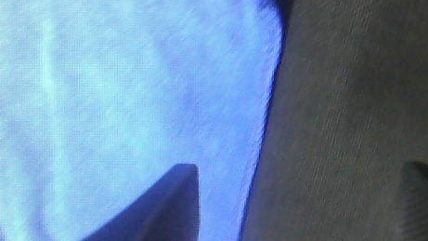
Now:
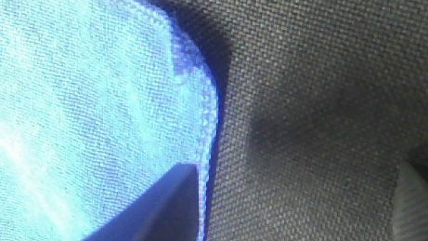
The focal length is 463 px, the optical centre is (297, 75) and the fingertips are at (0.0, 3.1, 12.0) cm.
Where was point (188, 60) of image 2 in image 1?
[262, 5]
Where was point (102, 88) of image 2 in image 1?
[187, 33]
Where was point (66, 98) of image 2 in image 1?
[159, 39]
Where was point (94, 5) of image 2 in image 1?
out of view
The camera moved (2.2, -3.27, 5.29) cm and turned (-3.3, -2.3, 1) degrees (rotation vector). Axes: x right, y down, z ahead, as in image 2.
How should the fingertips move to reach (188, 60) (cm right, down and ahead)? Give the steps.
In image 1: (262, 5)
Lens distortion: small
With the camera's turn undone = (262, 5) rotated by (3.3, 2.3, -1) degrees = (279, -22)
Disparity in x = 279 - 188 = 91 px
Pixels from centre = 279 - 297 = -18 px
Depth = (focal length × move right - pixels from centre × move ahead) / disparity = (463 × 2.2 - (-18) × 5.29) / 91 = (1018.6 - (-95.22)) / 91 = 1113.82 / 91 = 12.2 cm
Right of the camera = (x - centre x) × depth / focal length = (188 - 297) × 12.2 / 463 = -2.9 cm
Down from the camera = (y - centre y) × depth / focal length = (60 - 75) × 12.2 / 463 = -0.4 cm
Offset = (right, down, depth) - fingertips = (-2.9, -0.4, 12.2) - (0.0, 3.1, 12.0) = (-2.9, -3.5, 0.2) cm
Would closing now pinch that exact spot? no
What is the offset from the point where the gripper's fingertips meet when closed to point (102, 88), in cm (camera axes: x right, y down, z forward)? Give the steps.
In image 1: (187, 33)
Lens distortion: small
With the camera's turn undone = (187, 33) rotated by (3.3, 2.3, -1) degrees = (205, 8)
Disparity in x = 205 - 102 = 103 px
Pixels from centre = 205 - 297 = -92 px
Depth = (focal length × move right - pixels from centre × move ahead) / disparity = (463 × 2.2 - (-92) × 5.29) / 103 = (1018.6 - (-486.68)) / 103 = 1505.28 / 103 = 14.6 cm
Right of the camera = (x - centre x) × depth / focal length = (102 - 297) × 14.6 / 463 = -6.1 cm
Down from the camera = (y - centre y) × depth / focal length = (88 - 75) × 14.6 / 463 = 0.4 cm
Offset = (right, down, depth) - fingertips = (-6.1, 0.4, 14.6) - (0.0, 3.1, 12.0) = (-6.1, -2.7, 2.6) cm
Would closing now pinch that exact spot? no
